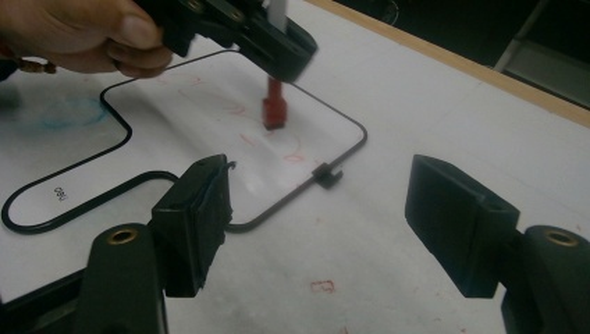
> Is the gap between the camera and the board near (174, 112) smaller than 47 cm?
yes
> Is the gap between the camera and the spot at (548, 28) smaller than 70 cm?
no
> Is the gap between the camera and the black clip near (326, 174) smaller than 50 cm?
yes
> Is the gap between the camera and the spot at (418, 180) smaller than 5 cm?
no
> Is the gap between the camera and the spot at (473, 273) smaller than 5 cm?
no
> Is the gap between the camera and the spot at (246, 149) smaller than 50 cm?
yes
